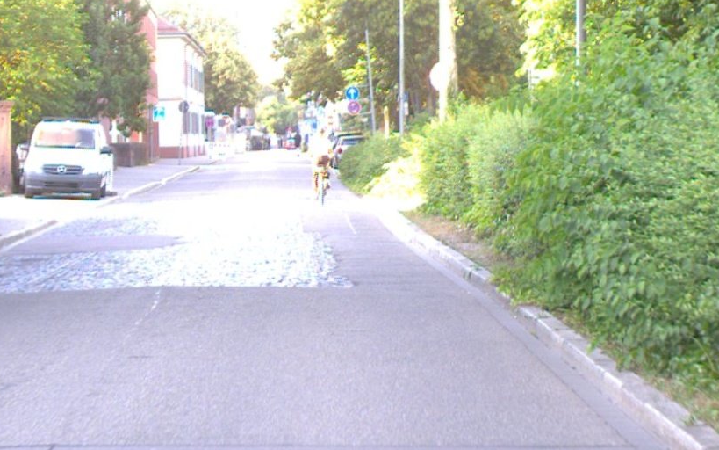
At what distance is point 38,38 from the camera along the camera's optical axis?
7618 cm

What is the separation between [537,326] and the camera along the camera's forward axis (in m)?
24.4

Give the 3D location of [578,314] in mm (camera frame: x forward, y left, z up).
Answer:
(23762, -1722, -701)

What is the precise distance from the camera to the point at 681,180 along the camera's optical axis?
17.6 meters

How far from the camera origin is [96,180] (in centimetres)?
7294

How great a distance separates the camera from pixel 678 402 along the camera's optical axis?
53.9 feet

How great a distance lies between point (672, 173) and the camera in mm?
18162

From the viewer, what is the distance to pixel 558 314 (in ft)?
79.5

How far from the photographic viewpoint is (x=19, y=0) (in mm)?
75213

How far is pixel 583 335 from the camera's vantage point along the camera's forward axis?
21858mm
